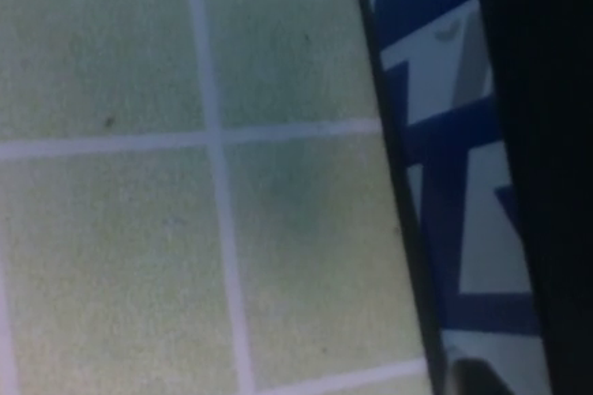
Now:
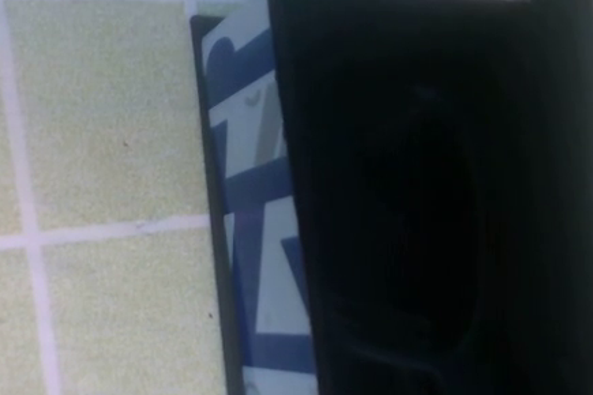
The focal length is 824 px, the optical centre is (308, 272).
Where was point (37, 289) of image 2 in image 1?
[219, 190]
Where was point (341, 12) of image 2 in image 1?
out of view
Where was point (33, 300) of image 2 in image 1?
[215, 202]
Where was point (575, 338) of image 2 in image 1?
moved
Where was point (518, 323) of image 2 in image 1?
out of view
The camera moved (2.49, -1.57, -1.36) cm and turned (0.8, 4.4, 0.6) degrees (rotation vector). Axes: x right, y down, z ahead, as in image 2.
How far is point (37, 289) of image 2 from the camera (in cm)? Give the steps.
In image 1: (219, 190)
Lens distortion: small
Corrected for the turn = (219, 190) rotated by (-0.8, -4.4, -0.6) degrees = (154, 202)
Shift in x = 154 - 37 = 117 px
Pixels from centre = 154 - 308 = -154 px
Depth = (focal length × move right - pixels from centre × move ahead) / shift = (824 × 2.49 - (-154) × (-1.36)) / 117 = (2051.76 - 209.44) / 117 = 1842.32 / 117 = 15.7 cm
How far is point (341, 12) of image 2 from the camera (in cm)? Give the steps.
In image 1: out of view, so can't triangulate
Depth ≈ 14.6 cm
